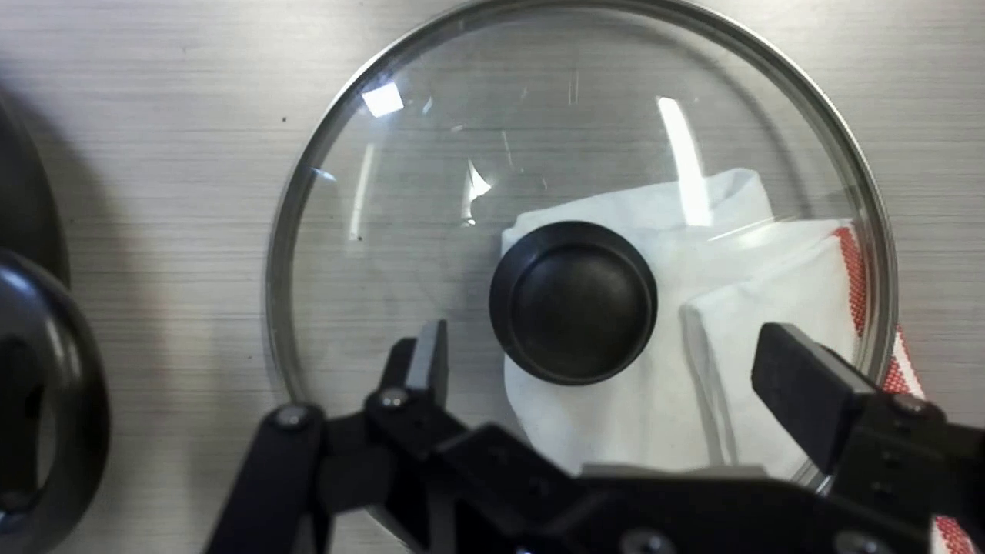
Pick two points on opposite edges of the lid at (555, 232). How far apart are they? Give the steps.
Physical size ≈ 25.5 cm
Edges: (276, 220), (891, 247)
Size in the image = √((891 - 276)² + (247 - 220)²) = 616 px
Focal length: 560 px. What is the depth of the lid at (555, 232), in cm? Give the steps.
Distance = focal length · physical size / size in the image = 560 · 25.5 / 616 = 23.2 cm
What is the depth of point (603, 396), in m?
0.23
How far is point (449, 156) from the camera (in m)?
0.24
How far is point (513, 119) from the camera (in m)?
0.24
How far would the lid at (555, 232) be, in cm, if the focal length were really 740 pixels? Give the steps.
Distance = focal length · physical size / size in the image = 740 · 25.5 / 616 = 30.6 cm
